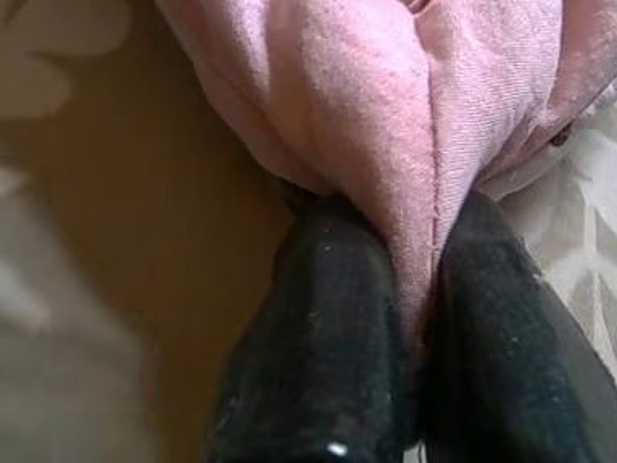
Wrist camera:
> Work out how far pixel (158, 281) is from the camera's viewpoint.
The depth is 10.9 cm.
> What's the z-distance of pixel (111, 154) from the camera?
That's 11.4 cm.
> Camera-to-pixel (107, 442) range?
Looks like 10.4 cm.
> checking depth order, pixel (331, 154) or pixel (84, 378) nearer the camera?
Going with pixel (331, 154).
